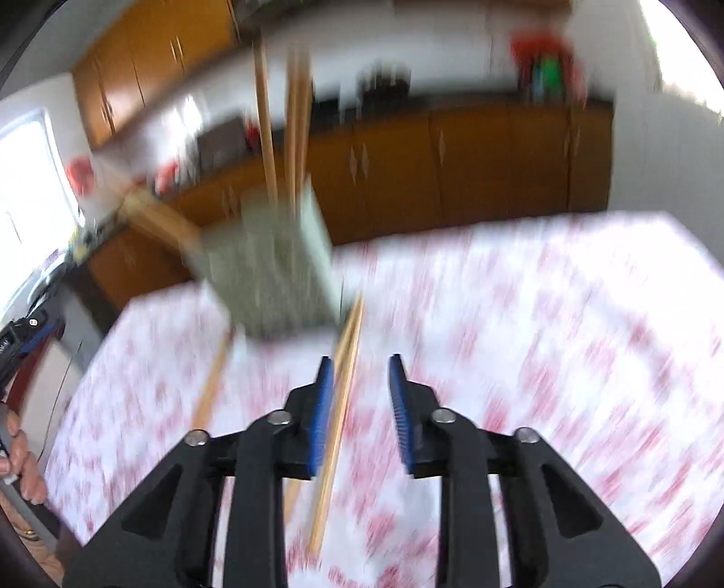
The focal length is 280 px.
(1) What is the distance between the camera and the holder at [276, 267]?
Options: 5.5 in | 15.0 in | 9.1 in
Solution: 9.1 in
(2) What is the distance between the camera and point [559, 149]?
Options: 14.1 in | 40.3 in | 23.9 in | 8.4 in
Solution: 40.3 in
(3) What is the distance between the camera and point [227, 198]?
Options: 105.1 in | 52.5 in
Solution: 52.5 in
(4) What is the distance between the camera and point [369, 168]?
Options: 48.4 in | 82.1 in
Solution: 48.4 in
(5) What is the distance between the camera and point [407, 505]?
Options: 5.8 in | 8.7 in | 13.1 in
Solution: 5.8 in
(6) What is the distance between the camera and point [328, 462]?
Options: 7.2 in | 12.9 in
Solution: 7.2 in
